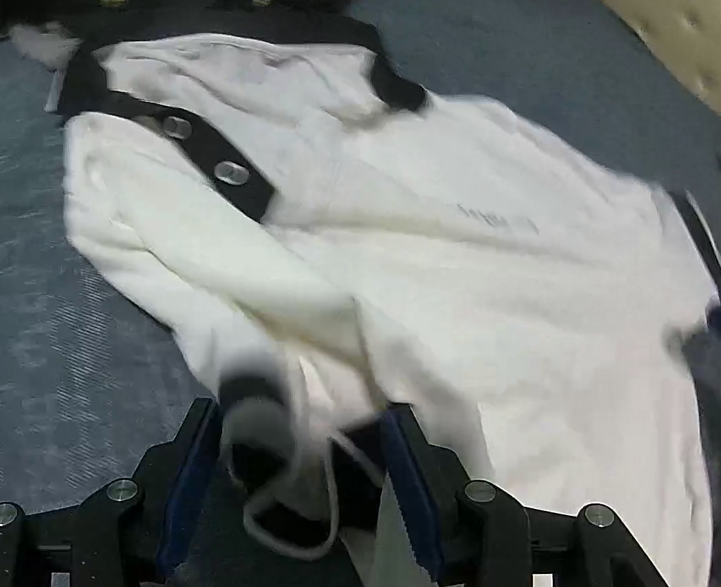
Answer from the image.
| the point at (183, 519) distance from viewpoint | 7 cm |
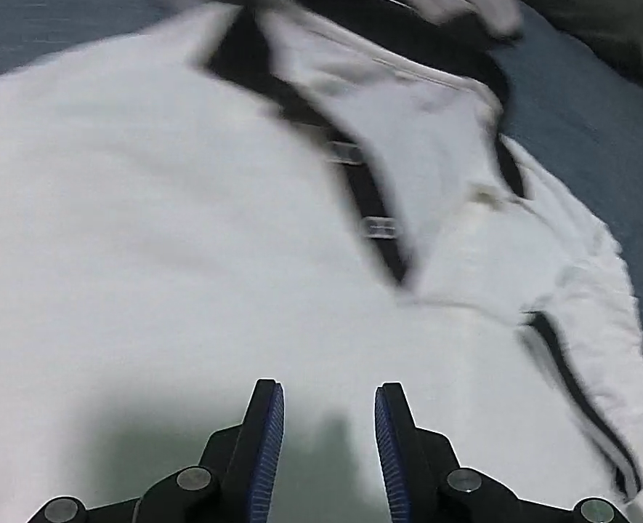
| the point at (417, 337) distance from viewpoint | 21 cm |
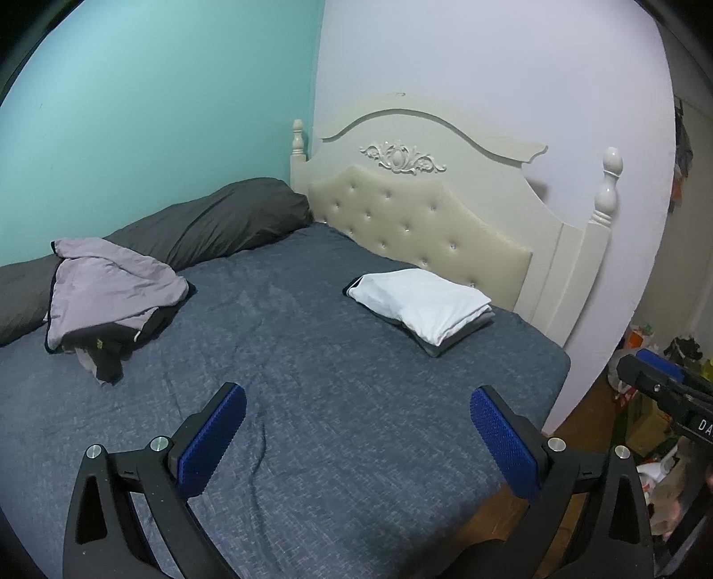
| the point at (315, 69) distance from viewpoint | 109 cm |
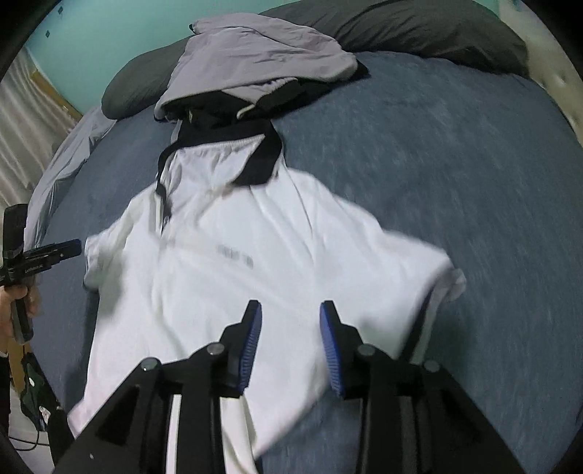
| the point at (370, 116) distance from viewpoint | 31 cm |
